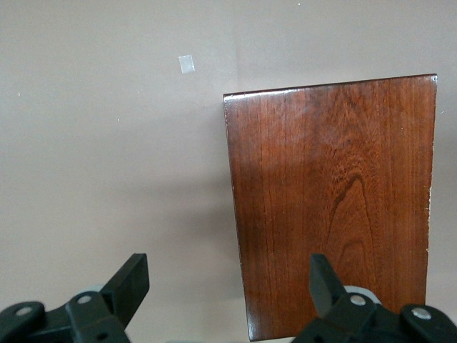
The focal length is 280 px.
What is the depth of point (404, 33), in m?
0.510
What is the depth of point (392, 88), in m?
0.326
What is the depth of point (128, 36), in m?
0.494
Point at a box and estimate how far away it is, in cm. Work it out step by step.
Location: (333, 206)
Endpoints: (236, 217), (429, 199)
Span in the image = sqrt((429 - 236)^2 + (217 - 199)^2) = 194 px
Actual span: about 25.3 cm
Depth = focal length * actual span / span in the image = 280 * 25.3 / 194 = 36.5 cm
